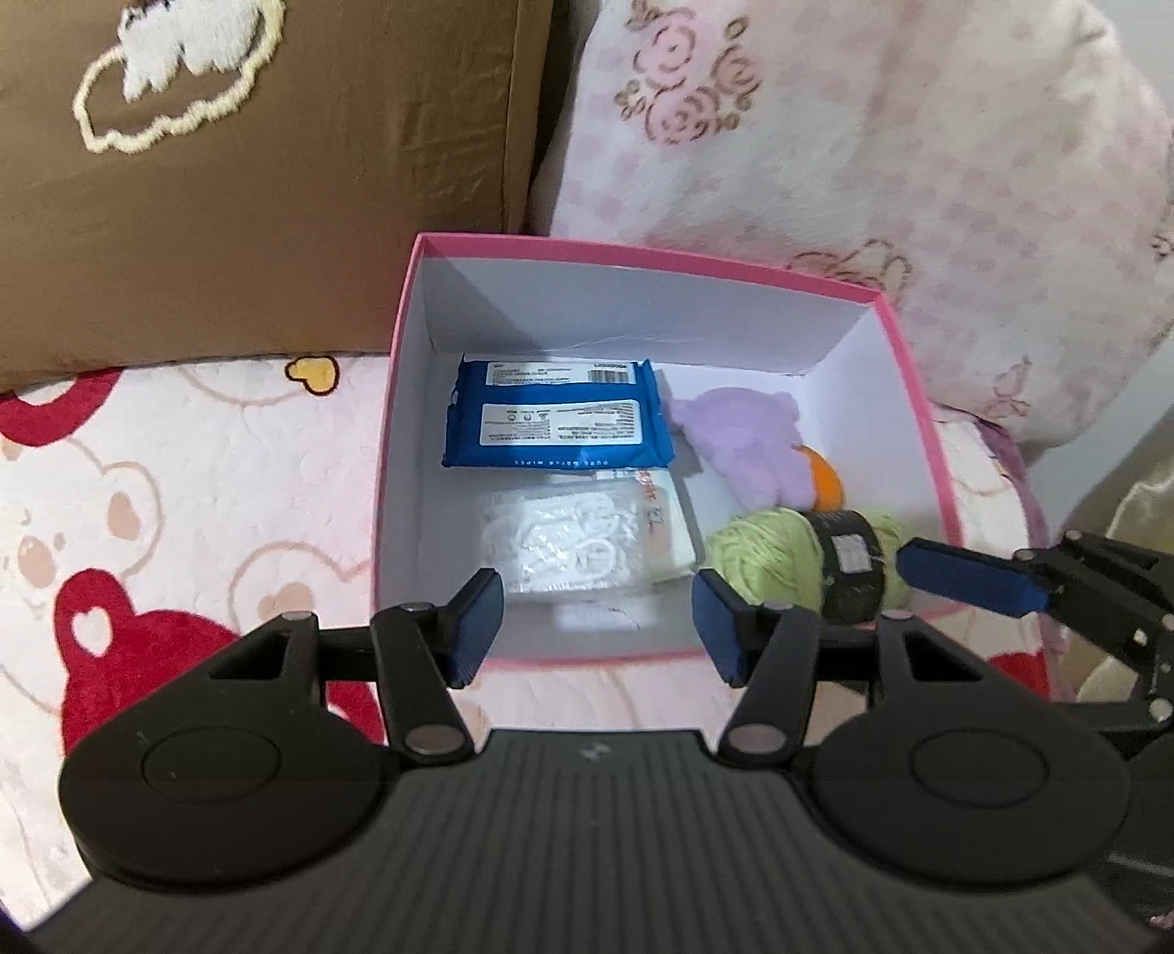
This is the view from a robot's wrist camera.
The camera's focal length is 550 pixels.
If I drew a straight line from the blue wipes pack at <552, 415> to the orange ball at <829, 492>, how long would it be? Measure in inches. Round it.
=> 7 inches
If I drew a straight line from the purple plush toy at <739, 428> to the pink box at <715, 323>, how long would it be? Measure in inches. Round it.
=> 3 inches
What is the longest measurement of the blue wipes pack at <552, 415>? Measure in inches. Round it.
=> 5 inches
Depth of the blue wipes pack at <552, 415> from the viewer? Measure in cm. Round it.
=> 32 centimeters
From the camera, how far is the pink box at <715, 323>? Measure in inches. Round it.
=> 13 inches
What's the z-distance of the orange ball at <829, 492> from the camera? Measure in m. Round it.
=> 0.32 meters
